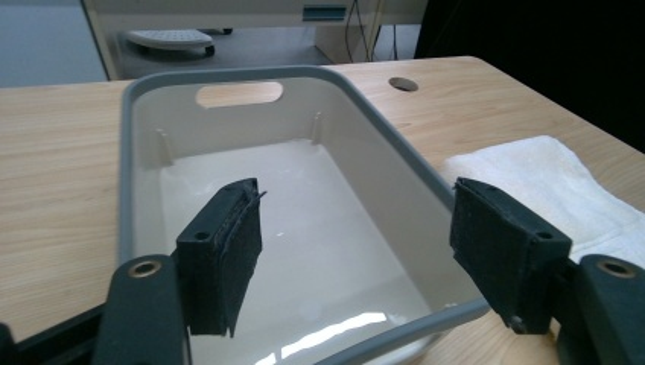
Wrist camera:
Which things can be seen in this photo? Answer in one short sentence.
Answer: A plastic bin, a white cloth, a wood-look desk with a round hole, some cables and a black two-fingered gripper are in view.
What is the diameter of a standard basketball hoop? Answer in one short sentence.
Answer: A standard basketball hoop is 18 inches (about 46 cm) in diameter.
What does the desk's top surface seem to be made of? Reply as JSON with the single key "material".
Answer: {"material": "wood"}
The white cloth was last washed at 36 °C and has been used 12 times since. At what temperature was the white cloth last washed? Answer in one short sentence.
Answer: The white cloth was last washed at 36 °C.
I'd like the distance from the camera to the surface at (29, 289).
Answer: The surface at (29, 289) sits about 22.2 cm away.
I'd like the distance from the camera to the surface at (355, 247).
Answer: Looks like 28.0 cm.
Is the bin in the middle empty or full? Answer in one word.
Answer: Empty
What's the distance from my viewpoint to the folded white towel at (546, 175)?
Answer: Roughly 31.4 cm from the viewpoint.
